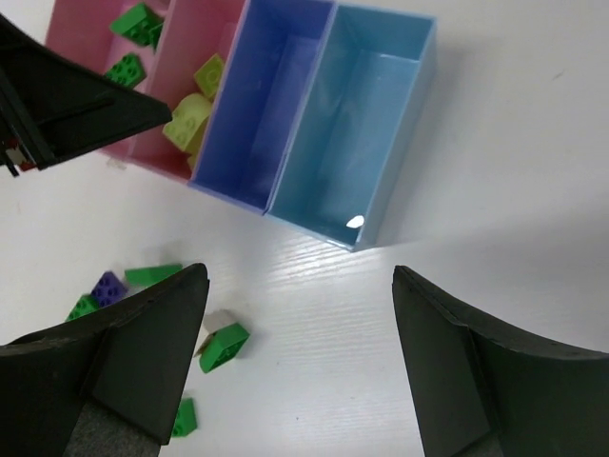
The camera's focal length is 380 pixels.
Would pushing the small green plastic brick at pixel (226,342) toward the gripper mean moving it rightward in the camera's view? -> Yes
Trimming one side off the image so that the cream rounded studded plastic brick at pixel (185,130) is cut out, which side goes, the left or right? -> Left
